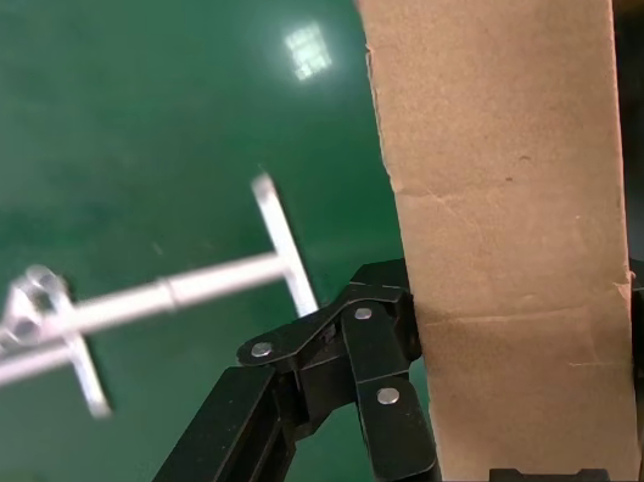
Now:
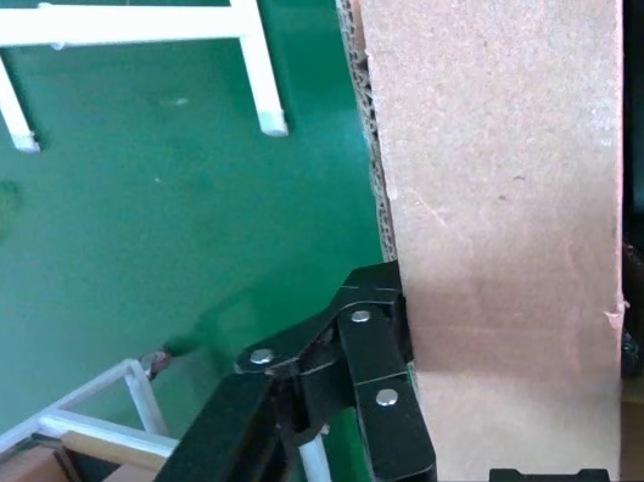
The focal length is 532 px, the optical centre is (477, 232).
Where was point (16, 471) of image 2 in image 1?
out of view
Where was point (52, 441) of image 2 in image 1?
out of view
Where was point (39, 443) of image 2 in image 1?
out of view
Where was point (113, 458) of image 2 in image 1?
out of view
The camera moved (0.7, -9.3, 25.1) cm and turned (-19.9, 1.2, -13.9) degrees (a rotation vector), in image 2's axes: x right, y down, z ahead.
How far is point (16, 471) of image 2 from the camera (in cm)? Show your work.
In image 1: out of view, so can't triangulate
Depth by eye: about 141.9 cm
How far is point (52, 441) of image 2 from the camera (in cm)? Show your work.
In image 1: out of view, so can't triangulate
Depth by eye: about 151.2 cm
